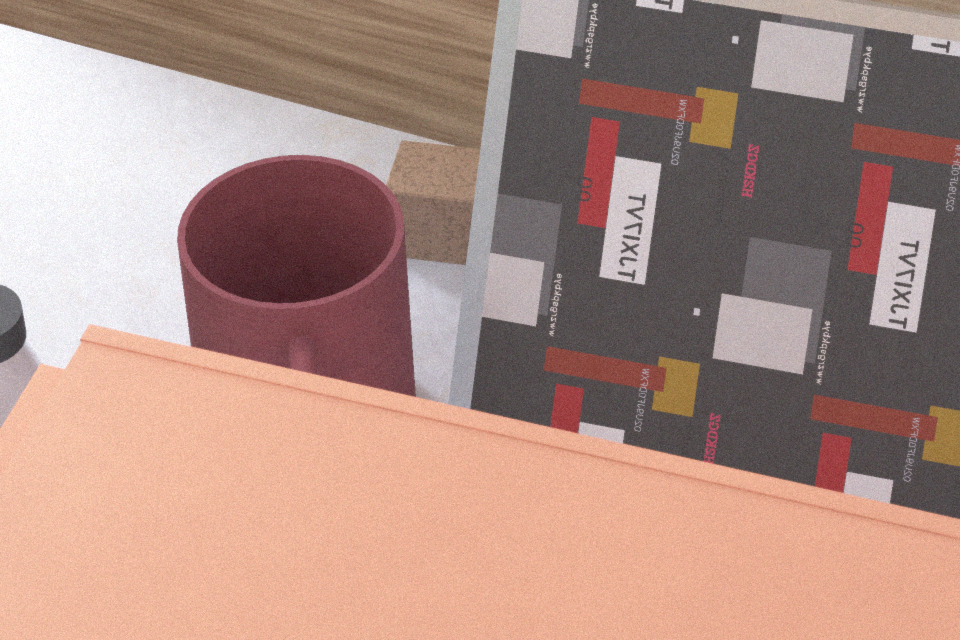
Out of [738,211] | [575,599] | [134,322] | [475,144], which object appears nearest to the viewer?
[575,599]

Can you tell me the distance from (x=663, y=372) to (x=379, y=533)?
1.455 ft

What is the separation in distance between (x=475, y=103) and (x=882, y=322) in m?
0.300

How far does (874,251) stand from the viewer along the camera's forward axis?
1.266 m

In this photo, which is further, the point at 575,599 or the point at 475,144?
the point at 475,144

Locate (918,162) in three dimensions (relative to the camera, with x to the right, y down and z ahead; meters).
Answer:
(0.162, -0.058, 1.256)

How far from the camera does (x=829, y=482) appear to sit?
4.221 feet

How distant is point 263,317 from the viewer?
4.146 ft

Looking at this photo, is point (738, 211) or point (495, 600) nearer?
point (495, 600)

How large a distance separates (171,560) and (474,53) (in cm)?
65.9

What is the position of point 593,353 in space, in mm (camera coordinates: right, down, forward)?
(43, 13, 1301)

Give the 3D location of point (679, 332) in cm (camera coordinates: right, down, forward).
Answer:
(7.6, 0.5, 129.1)

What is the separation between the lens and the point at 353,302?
126.8 centimetres

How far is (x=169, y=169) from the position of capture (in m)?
1.468

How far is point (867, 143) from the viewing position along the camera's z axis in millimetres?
1259

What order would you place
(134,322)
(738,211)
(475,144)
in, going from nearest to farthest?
1. (738,211)
2. (134,322)
3. (475,144)

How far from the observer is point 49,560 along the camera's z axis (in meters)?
0.861

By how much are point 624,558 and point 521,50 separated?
1.514ft

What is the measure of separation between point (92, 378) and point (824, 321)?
1.430ft

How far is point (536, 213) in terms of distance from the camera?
1297 millimetres

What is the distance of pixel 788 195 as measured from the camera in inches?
50.02

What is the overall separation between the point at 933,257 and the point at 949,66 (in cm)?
7.1

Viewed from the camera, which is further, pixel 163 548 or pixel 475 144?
pixel 475 144
